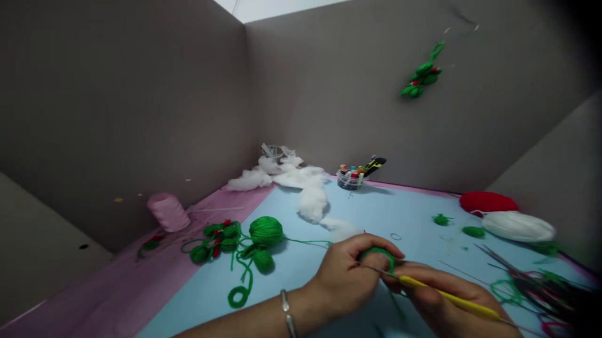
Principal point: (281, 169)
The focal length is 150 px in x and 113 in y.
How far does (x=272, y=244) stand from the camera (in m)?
0.276

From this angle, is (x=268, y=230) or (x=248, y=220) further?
(x=248, y=220)

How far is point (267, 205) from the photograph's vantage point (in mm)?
416

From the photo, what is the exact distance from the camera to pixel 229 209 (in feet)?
1.309

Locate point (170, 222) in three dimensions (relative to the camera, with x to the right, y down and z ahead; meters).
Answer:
(-0.230, 0.146, 0.306)

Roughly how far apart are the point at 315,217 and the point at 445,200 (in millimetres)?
436

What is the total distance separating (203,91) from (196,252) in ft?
2.116

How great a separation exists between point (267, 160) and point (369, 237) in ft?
1.321

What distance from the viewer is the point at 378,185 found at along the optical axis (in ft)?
1.758

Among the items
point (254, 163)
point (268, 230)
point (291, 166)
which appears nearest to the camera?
point (268, 230)

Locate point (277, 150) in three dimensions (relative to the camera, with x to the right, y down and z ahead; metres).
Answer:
(-0.017, -0.105, 0.616)

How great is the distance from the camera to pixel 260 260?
24.4cm

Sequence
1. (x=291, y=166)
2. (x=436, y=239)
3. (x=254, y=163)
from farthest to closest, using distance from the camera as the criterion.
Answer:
(x=254, y=163), (x=291, y=166), (x=436, y=239)

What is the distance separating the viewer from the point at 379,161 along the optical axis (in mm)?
434

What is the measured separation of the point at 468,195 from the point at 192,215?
76.2 cm

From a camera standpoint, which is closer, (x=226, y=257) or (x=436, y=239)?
(x=226, y=257)

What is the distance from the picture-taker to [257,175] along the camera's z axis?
46.9cm

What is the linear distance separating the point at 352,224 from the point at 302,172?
0.824 ft

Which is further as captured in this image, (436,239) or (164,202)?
(436,239)

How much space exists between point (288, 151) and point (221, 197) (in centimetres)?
31.1

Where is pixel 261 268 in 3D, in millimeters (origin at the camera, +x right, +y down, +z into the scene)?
(-33, 214, 240)

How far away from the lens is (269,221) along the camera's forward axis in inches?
11.47

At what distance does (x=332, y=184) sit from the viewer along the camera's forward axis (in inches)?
20.77
